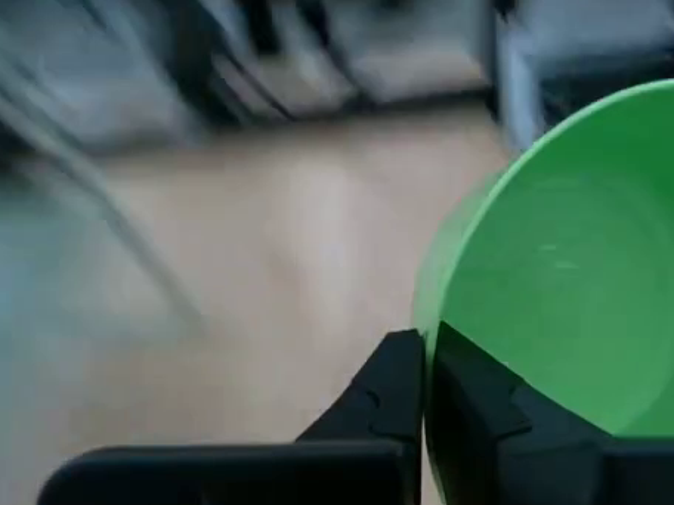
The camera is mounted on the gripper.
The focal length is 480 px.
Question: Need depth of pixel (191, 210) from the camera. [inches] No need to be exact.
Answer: 20 in

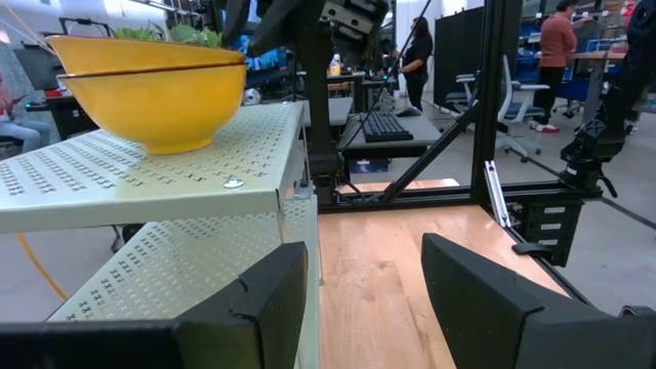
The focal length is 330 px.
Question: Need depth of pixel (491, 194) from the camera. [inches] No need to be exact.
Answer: 28 in

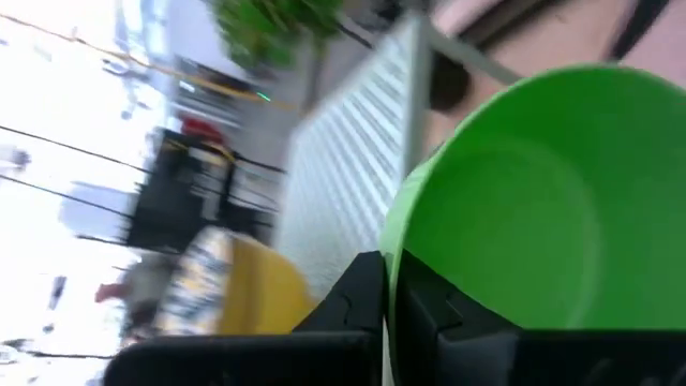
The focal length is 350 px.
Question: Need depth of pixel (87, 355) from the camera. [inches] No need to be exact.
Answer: 107 in

